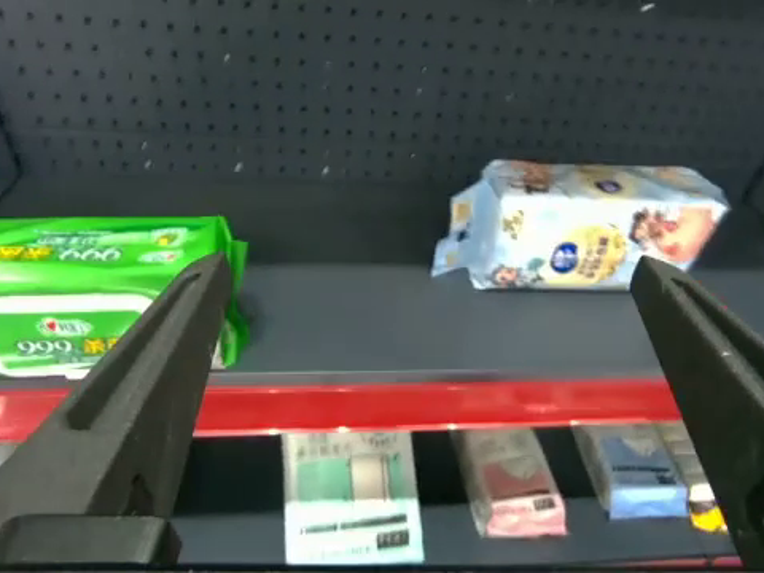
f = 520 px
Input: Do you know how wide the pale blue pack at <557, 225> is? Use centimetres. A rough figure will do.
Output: About 11 cm.
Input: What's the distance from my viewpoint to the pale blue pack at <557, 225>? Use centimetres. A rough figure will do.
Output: 44 cm from the camera.
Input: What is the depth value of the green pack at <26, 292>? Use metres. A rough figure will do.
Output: Approximately 0.33 m.
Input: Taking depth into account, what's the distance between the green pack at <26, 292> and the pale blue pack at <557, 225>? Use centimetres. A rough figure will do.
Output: My estimate is 39 cm.
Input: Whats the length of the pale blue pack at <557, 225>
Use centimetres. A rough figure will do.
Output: Approximately 23 cm.
